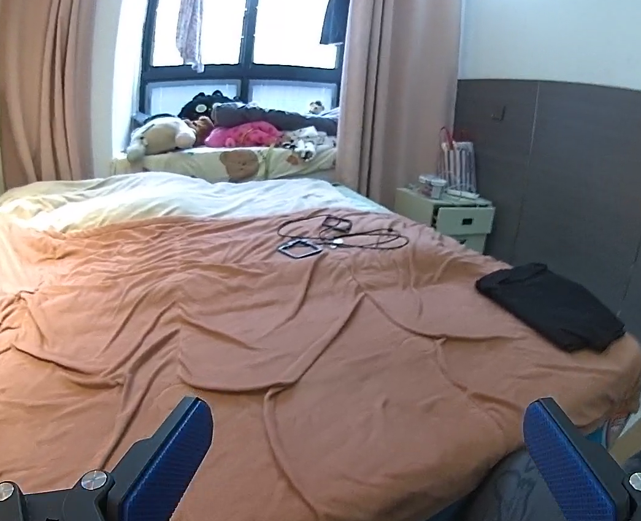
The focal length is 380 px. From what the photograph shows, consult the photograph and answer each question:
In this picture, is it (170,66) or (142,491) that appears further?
(170,66)

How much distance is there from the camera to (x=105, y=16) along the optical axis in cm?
131.9

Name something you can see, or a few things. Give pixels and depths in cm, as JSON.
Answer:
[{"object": "rumpled orange-brown duvet", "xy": [238, 341], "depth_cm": 57.7}, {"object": "white sheet", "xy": [176, 194], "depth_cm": 125.9}, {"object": "folded black garment", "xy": [552, 305], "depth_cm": 68.2}]

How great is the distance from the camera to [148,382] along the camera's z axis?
461mm

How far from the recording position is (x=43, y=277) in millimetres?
777

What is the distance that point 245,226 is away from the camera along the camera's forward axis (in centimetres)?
108.4

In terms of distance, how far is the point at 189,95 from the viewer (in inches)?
95.94

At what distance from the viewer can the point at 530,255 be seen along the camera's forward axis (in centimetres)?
171.2

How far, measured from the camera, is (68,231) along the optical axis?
99.3 cm

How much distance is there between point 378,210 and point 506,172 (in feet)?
3.066

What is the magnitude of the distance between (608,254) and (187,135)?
6.643 ft

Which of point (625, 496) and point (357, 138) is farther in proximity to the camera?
point (357, 138)

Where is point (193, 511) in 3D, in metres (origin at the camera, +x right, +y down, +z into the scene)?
(-0.134, 0.243, 0.301)

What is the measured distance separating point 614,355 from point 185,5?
2429mm

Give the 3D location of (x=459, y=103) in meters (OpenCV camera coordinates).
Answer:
(0.824, -0.985, 2.081)

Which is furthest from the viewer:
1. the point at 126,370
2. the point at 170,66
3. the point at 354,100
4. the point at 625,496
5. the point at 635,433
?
the point at 170,66

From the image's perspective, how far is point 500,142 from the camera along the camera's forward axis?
1.822 metres

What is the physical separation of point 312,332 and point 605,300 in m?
1.428
